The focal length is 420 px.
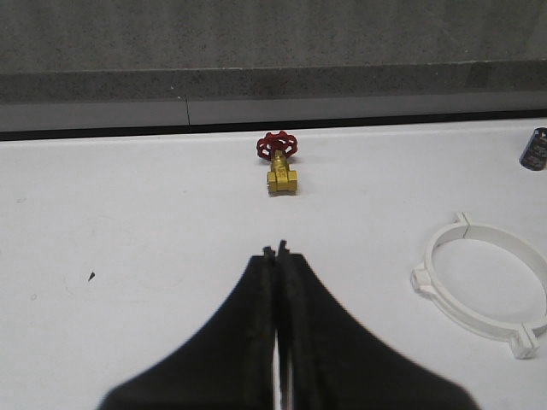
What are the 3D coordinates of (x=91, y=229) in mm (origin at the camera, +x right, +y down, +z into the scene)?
(-196, 47, 453)

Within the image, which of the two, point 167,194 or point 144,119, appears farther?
point 144,119

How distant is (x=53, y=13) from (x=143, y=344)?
0.51m

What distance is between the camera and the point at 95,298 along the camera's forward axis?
38.9cm

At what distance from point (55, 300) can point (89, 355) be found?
7.1 cm

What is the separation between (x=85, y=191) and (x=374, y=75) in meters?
0.39

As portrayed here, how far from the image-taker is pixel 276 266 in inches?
4.84

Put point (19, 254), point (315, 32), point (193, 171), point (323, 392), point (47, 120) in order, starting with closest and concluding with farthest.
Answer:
point (323, 392) → point (19, 254) → point (193, 171) → point (47, 120) → point (315, 32)

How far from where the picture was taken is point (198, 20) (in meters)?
0.64

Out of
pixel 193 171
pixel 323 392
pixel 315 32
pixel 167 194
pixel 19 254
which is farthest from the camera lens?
pixel 315 32

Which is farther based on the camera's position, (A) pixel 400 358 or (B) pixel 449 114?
(B) pixel 449 114

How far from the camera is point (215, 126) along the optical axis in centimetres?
59.3

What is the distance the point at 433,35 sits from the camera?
608 mm

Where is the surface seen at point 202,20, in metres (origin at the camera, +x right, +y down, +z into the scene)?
(-0.108, -0.252, 0.639)

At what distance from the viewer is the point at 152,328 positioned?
368mm

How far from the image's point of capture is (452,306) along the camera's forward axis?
1.235 ft

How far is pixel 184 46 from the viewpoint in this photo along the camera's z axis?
1.864ft

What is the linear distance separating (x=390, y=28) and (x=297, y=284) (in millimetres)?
607

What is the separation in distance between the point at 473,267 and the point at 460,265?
0.01 meters

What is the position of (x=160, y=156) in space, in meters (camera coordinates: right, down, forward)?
(-0.149, -0.038, 0.550)

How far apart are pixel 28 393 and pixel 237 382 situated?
1.146 ft

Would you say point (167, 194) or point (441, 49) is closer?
point (167, 194)

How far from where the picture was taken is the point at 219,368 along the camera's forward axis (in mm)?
65
